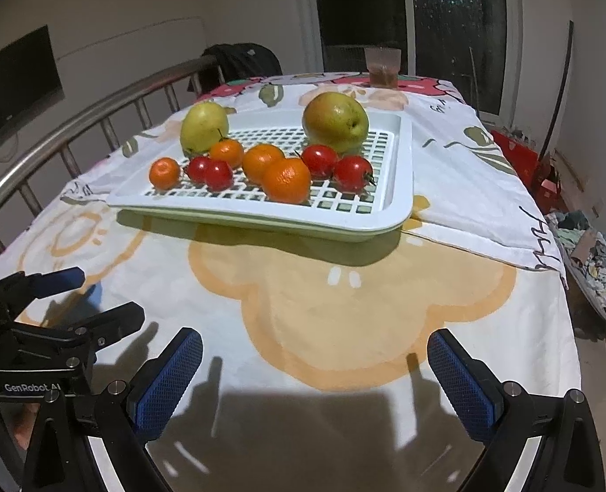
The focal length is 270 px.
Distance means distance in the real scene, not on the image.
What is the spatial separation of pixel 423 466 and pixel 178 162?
1.324 feet

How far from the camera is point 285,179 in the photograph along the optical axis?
195 mm

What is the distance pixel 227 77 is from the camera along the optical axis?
2.941 feet

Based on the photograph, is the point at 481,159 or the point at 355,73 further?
the point at 355,73

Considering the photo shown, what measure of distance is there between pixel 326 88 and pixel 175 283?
1.631 feet

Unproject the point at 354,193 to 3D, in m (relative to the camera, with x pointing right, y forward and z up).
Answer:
(0.043, 0.219, 0.044)

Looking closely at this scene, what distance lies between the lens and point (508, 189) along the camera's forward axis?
0.218 meters

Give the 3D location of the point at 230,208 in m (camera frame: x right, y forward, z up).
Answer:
(-0.049, 0.179, 0.025)

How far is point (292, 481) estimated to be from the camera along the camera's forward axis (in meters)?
0.090

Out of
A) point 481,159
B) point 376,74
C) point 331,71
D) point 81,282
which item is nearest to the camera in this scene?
point 81,282

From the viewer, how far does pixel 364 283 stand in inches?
6.70

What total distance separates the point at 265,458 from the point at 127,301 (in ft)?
0.519

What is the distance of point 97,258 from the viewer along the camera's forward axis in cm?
22.6

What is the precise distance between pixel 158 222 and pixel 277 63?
114.6 cm

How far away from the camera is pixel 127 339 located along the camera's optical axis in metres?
0.154

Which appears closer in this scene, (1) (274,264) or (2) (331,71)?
(1) (274,264)

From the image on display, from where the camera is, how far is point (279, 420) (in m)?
0.114

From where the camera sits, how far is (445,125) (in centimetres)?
34.8

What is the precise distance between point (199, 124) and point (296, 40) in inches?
76.60

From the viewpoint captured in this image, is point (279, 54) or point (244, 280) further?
point (279, 54)

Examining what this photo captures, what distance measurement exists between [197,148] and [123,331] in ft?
0.890

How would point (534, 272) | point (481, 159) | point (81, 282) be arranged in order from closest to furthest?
1. point (534, 272)
2. point (81, 282)
3. point (481, 159)

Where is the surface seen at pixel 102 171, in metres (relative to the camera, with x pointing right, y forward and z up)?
(-0.394, 0.406, 0.148)
